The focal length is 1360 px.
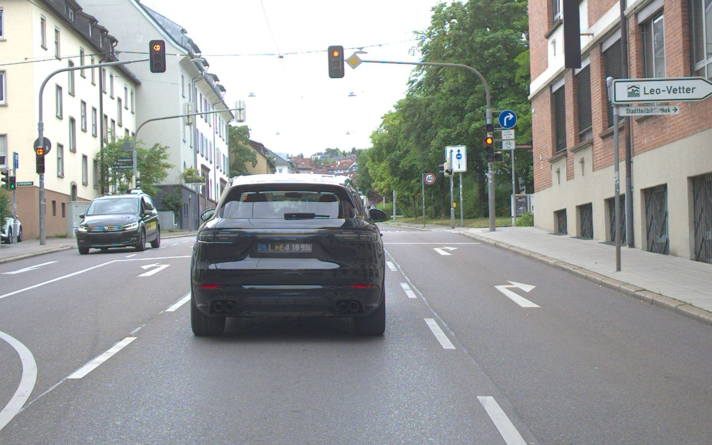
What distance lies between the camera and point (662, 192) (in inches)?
1122

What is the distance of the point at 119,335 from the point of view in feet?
47.1

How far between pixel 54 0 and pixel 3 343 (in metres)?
51.8

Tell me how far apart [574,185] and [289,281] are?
1052 inches

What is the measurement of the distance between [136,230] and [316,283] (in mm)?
25403

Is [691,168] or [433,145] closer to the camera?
[691,168]

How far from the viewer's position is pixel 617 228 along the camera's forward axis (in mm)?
32494

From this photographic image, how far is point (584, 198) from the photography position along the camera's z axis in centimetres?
3706

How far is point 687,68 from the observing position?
2542 centimetres

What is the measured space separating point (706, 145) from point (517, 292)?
6.02 metres

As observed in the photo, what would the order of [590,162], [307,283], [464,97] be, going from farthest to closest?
[464,97], [590,162], [307,283]

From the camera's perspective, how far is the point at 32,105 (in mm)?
61758

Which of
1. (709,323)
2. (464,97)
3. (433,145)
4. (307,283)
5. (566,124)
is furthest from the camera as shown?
(433,145)

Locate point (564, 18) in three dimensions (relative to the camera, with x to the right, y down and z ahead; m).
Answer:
(6.18, -6.02, 40.48)

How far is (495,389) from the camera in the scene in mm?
10366

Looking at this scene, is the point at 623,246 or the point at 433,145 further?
the point at 433,145

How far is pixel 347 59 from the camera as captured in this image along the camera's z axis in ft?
143

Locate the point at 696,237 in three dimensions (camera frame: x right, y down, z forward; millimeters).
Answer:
(6235, 265, 24974)

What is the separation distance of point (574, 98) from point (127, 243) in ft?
44.0

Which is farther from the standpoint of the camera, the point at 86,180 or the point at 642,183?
the point at 86,180

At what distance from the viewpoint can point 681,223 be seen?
26.1 meters

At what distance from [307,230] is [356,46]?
103 ft

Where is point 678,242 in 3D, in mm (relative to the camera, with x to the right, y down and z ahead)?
(6378, 384, 26956)
